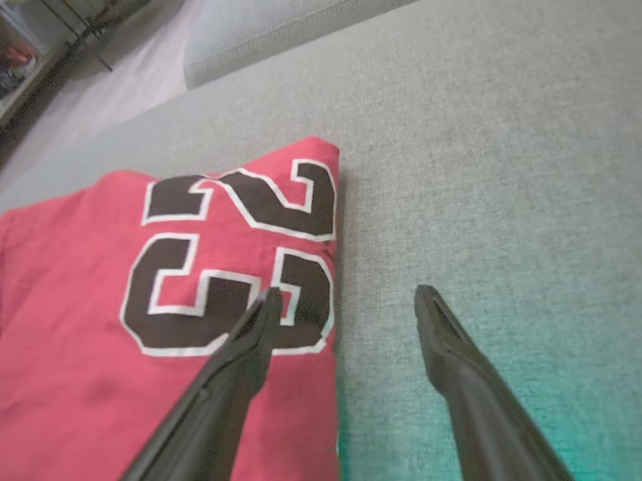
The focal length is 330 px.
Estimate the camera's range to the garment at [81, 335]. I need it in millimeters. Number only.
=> 134
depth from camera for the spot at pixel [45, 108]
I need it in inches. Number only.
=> 79.4
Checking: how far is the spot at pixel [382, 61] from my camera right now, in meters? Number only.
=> 0.216
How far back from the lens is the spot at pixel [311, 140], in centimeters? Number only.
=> 14.7
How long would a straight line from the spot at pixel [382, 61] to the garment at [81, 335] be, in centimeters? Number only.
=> 22.0
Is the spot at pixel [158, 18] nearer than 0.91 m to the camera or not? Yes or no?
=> no
